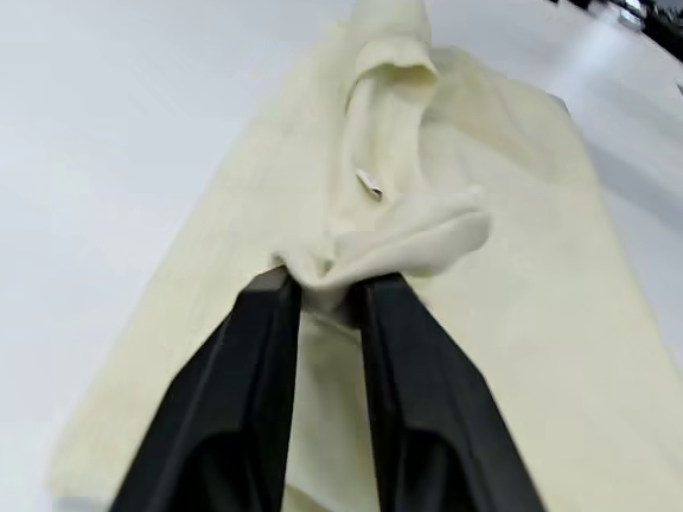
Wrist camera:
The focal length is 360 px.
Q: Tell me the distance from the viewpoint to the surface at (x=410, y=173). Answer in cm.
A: 19.5
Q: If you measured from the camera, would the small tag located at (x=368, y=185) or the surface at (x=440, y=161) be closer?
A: small tag located at (x=368, y=185)
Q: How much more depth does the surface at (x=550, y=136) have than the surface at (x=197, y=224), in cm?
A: 13.0
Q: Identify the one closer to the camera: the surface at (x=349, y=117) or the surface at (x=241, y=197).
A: surface at (x=241, y=197)
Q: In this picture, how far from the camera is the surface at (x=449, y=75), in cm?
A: 28.6
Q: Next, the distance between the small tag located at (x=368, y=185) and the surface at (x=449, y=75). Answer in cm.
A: 18.2
